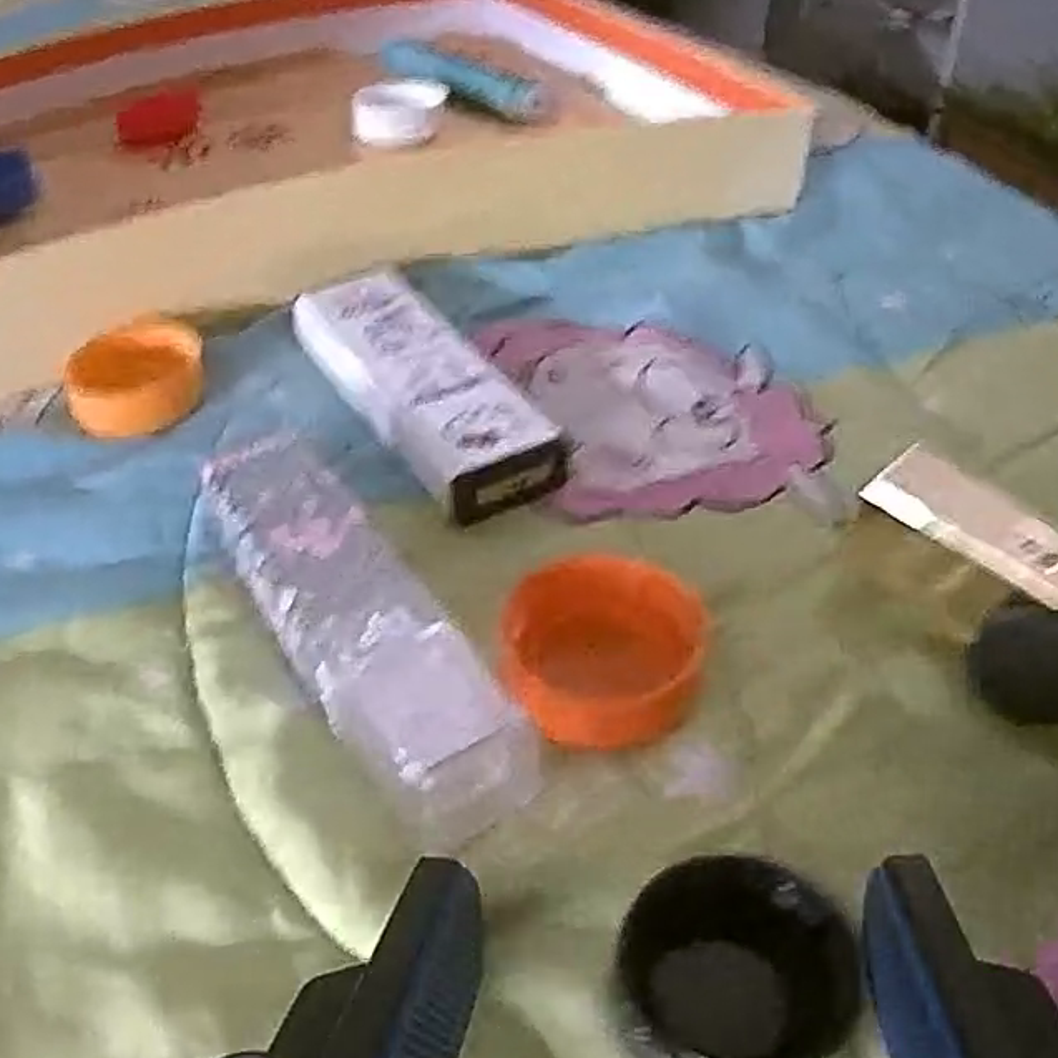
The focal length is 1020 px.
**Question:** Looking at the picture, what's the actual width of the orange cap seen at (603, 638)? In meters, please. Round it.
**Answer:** 0.03 metres.

